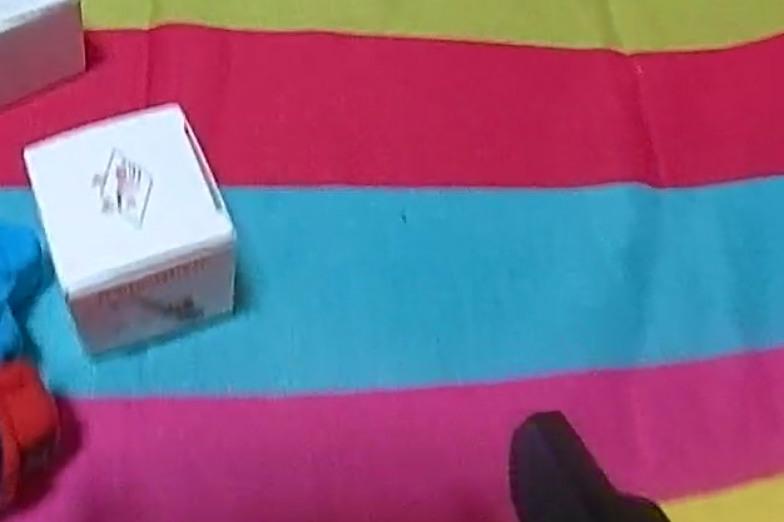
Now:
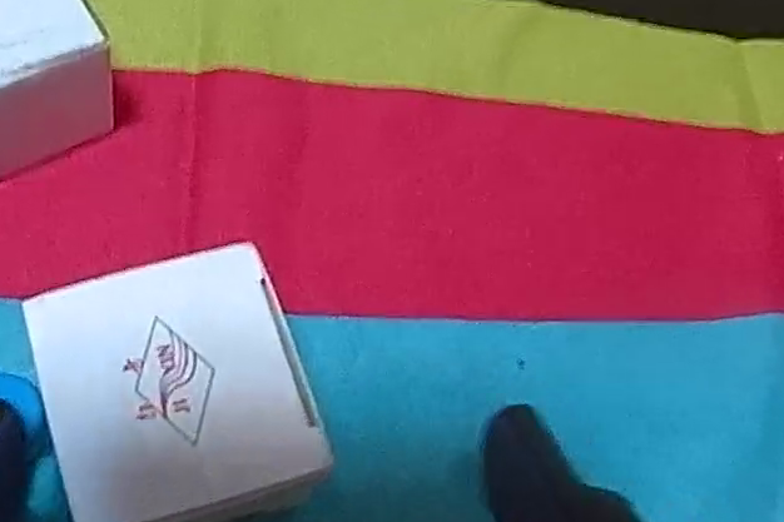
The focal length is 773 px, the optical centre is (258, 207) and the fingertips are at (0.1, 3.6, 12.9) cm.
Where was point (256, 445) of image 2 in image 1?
[184, 222]
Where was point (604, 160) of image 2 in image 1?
[481, 76]
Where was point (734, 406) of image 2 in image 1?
[601, 255]
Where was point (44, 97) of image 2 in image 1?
[34, 40]
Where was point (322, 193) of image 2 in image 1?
[245, 106]
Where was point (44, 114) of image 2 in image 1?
[34, 55]
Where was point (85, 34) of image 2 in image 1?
out of view
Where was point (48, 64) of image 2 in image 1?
[37, 14]
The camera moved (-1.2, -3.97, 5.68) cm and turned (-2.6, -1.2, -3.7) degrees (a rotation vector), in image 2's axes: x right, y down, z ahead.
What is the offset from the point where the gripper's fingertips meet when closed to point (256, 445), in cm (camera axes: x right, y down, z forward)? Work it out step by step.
In image 1: (184, 222)
Lens distortion: small
Corrected for the turn = (184, 222) rotated by (2.6, 1.2, 3.7) degrees = (201, 183)
Disparity in y = 183 - 445 = -262 px
Pixels from centre = 183 - 207 = -24 px
Depth = (focal length * move down - pixels from centre * move ahead) / disparity = (773 * (-3.97) - (-24) * 5.68) / (-262) = (-3068.81 - (-136.32)) / (-262) = -2932.49 / (-262) = 11.2 cm
Right of the camera ~ 0.0 cm
Down from the camera ~ 3.6 cm
From the fingertips = (right, down, depth) - fingertips = (0.0, 3.6, 11.2) - (0.1, 3.6, 12.9) = (-0.1, 0.0, -1.7) cm
Would the fingertips close on that exact spot? yes
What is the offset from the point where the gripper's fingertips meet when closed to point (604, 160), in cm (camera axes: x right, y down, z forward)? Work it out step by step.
In image 1: (481, 76)
Lens distortion: significant, but it mostly cancels in the depth
Corrected for the turn = (481, 76) rotated by (2.6, 1.2, 3.7) degrees = (510, 54)
Disparity in y = 54 - 160 = -106 px
Pixels from centre = 54 - 207 = -153 px
Depth = (focal length * move down - pixels from centre * move ahead) / disparity = (773 * (-3.97) - (-153) * 5.68) / (-106) = (-3068.81 - (-869.04)) / (-106) = -2199.77 / (-106) = 20.8 cm
Right of the camera ~ 10.0 cm
Down from the camera ~ -1.3 cm
From the fingertips = (right, down, depth) - fingertips = (10.0, -1.3, 20.8) - (0.1, 3.6, 12.9) = (9.9, -4.9, 7.9) cm
Would the fingertips close on that exact spot? no
